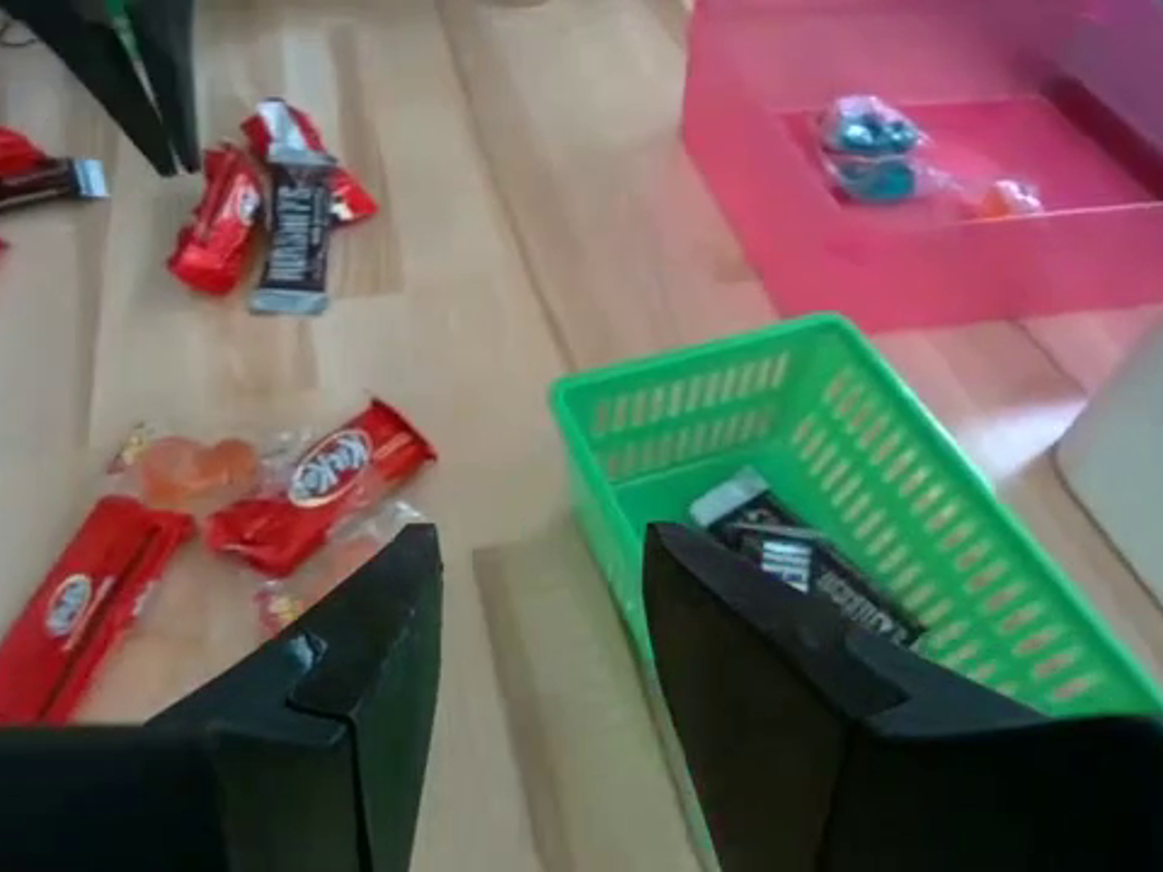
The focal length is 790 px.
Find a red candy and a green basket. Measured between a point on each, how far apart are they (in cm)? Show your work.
Red candy: at (371, 456), depth ≈ 27.9 cm
Green basket: at (786, 400), depth ≈ 28.9 cm
Difference in the image plane ≈ 15.2 cm
Depth difference = 28.9 - 27.9 = 1.0 cm
Total distance = sqrt(difference in the image plane^2 + depth difference^2) = sqrt(15.2^2 + 1.0^2) = 15.2 cm
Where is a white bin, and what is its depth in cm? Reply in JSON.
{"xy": [1161, 449], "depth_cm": 25.9}
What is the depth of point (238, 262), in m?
0.348
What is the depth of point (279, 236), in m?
0.346
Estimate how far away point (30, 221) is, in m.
0.362
